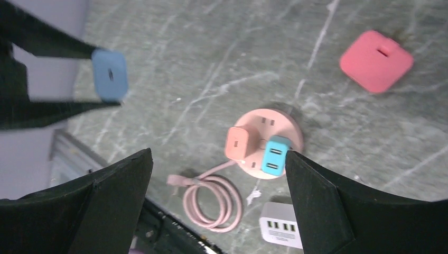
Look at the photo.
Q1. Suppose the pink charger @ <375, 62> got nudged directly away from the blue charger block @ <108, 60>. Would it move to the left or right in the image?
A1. right

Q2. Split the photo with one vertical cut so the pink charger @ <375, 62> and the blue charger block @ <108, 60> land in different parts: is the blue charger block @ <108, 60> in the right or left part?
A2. left

